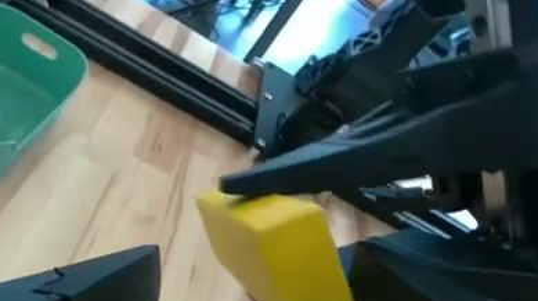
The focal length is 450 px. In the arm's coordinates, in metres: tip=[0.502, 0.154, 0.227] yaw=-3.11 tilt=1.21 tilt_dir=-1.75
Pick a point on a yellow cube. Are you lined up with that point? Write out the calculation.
Yellow cube: pixel (273, 245)
Where the gripper would land if it went straight down: (256, 264)
Offset right in the image ≈ -0.008 m, after correcting for the viewing angle (in raw pixels, the point is right of the landing spot)
Offset up in the image ≈ -0.010 m, after correcting for the viewing angle (in raw pixels, the point is above the landing spot)
Image right, in the arm's axes = (cos(yaw), sin(yaw)) = (cos(-3.11), sin(-3.11)) = (-1.000, -0.032)
Image up, in the arm's axes = (-sin(yaw), cos(yaw)) = (0.032, -1.000)
Move = offset right * image right + offset up * image up = -0.008 * (-1.000, -0.032) + (-0.010) * (0.032, -1.000) = (0.008, 0.010) m
Goal = tip + move = (0.502, 0.154) + (0.008, 0.010) = (0.510, 0.164) m
Distance to move = sqrt(0.008^2 + 0.010^2) = 0.013 m
Lined up (within 0.02 m)? 0.013 < 0.02, so yes
